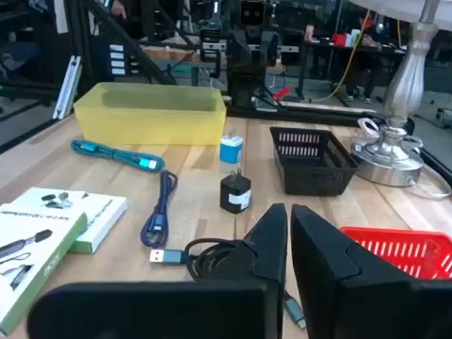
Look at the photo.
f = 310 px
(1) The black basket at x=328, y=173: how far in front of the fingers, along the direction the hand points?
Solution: 29.8 cm
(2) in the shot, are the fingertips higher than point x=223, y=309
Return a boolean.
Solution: true
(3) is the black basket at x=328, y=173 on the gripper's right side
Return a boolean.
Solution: true
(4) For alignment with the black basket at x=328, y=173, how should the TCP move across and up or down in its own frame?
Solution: 7.6 cm to the right / 10.1 cm down
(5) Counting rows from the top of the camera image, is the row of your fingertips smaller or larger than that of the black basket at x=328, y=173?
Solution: larger
